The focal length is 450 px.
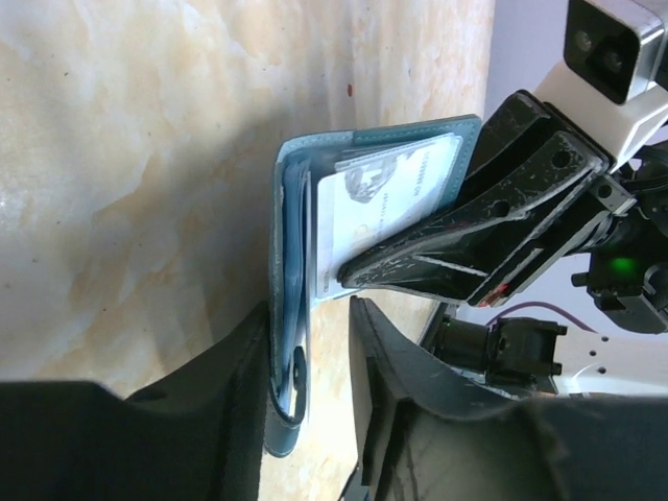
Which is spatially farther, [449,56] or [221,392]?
[449,56]

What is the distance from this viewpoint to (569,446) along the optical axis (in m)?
0.03

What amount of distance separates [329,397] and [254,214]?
0.17 m

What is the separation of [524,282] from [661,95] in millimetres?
104

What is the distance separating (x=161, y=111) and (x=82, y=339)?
0.232ft

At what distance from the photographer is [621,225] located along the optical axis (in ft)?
0.89

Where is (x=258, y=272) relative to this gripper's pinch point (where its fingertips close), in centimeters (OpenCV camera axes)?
(-2.8, -0.9, 5.1)

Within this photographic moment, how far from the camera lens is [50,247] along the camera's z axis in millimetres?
110

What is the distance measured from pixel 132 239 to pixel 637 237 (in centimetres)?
29.2

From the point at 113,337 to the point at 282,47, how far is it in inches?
5.16

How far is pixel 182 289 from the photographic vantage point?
0.16 meters

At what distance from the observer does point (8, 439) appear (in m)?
0.03

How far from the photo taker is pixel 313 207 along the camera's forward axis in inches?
5.89

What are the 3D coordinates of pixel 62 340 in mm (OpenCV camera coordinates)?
(-73, 24, 118)

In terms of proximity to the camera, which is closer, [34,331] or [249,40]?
[34,331]

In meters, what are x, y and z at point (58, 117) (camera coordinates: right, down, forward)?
(-0.067, -0.033, 0.107)

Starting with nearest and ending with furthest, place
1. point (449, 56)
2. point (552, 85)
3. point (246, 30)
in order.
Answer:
1. point (246, 30)
2. point (552, 85)
3. point (449, 56)

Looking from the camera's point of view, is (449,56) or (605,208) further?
(449,56)

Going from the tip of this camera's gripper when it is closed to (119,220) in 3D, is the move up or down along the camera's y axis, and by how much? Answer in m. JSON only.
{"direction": "up", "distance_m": 0.028}

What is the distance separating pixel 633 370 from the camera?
1.538 ft

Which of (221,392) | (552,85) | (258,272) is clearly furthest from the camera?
(552,85)

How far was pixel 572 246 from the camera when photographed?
0.24 metres

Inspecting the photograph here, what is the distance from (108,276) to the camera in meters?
0.13

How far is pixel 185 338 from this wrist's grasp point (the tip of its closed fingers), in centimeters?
5.2

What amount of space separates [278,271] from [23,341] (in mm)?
71

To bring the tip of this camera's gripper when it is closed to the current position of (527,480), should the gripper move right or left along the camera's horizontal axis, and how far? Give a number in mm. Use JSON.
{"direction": "right", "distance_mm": 21}

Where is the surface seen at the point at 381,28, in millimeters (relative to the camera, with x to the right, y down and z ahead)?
(29, -137, 279)
